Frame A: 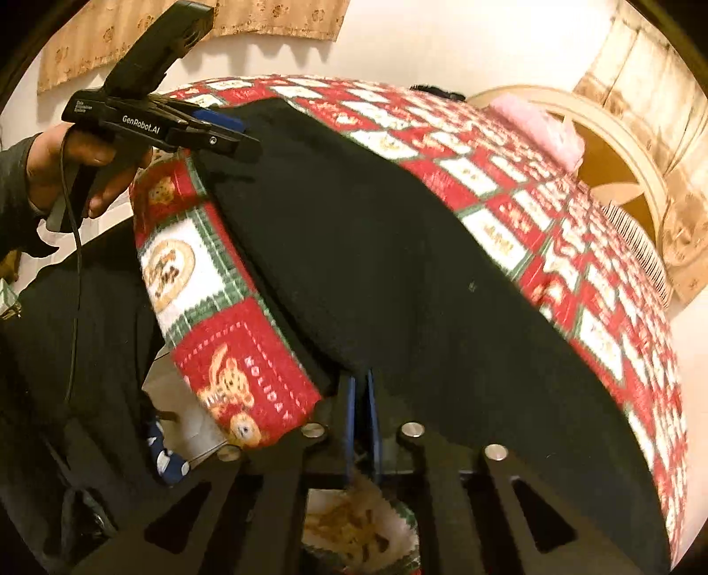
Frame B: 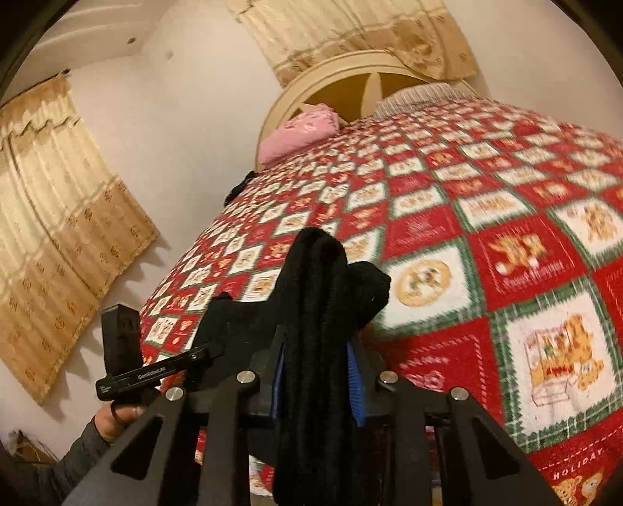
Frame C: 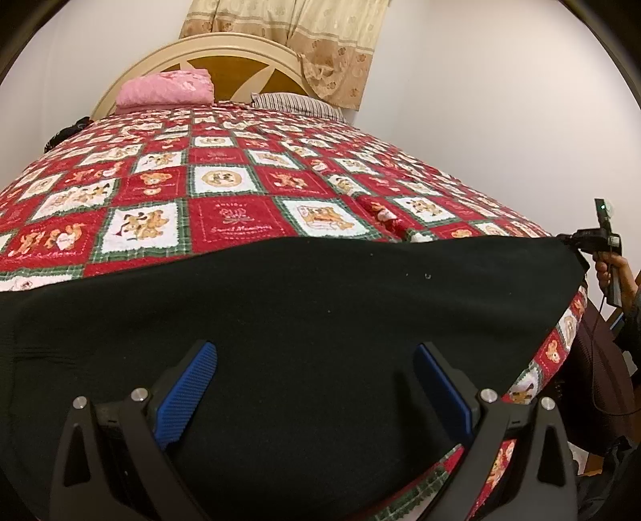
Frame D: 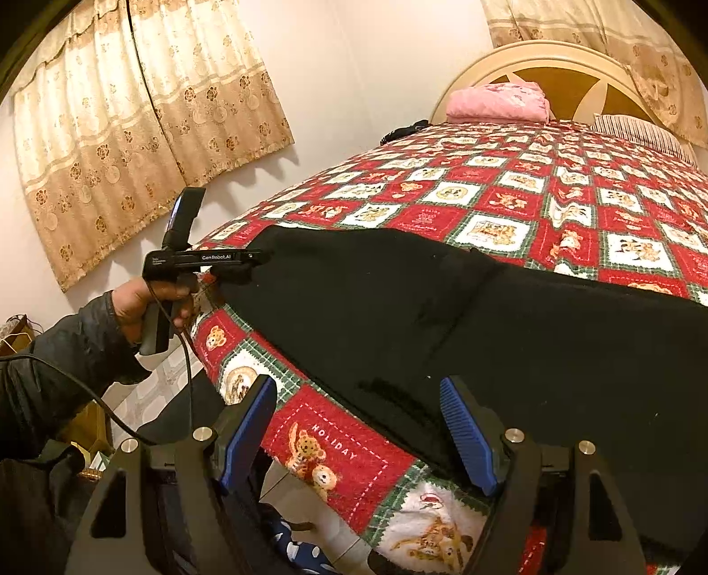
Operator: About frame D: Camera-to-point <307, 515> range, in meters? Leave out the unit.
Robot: 0.544
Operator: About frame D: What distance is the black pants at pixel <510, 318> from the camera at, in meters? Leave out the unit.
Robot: 0.148
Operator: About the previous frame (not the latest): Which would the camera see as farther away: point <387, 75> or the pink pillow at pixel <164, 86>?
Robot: point <387, 75>
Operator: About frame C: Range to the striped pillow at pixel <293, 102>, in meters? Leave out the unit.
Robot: 1.217
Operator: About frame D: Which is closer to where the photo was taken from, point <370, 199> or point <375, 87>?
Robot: point <370, 199>
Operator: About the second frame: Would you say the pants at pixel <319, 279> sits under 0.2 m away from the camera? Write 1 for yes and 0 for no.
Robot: 1
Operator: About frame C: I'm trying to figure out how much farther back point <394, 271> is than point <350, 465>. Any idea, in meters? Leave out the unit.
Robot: 0.090
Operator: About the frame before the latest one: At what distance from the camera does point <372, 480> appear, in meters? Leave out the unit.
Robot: 0.075
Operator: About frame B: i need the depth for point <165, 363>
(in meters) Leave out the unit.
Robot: 0.199
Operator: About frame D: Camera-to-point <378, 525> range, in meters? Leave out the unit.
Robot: 0.098
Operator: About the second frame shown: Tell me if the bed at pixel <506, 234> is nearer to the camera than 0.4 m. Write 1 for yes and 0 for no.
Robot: 1
